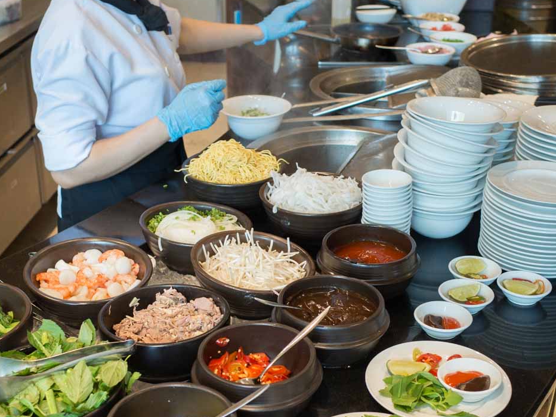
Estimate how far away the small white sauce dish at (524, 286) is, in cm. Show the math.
Edge pixels: (498, 287), (552, 287)
Real span ≈ 12.3 cm
Apparent span = 552 - 498 = 54 px
Focal length ≈ 740 px
Distance = focal length · real span / apparent span = 740 · 12.3 / 54 = 168.6 cm
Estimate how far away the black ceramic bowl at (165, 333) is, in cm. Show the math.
Edge pixels: (97, 318), (230, 318)
Real span ≈ 24.6 cm
Apparent span = 230 - 97 = 133 px
Distance = focal length · real span / apparent span = 740 · 24.6 / 133 = 136.9 cm
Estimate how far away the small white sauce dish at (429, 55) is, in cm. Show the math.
Edge pixels: (404, 49), (455, 52)
Real span ≈ 22.1 cm
Apparent span = √((455 - 404)² + (52 - 49)²) = 51 px
Distance = focal length · real span / apparent span = 740 · 22.1 / 51 = 320.7 cm
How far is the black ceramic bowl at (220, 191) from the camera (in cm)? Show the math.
Edge pixels: (182, 174), (267, 179)
Real span ≈ 23.2 cm
Apparent span = √((267 - 182)² + (179 - 174)²) = 85 px
Distance = focal length · real span / apparent span = 740 · 23.2 / 85 = 202.0 cm
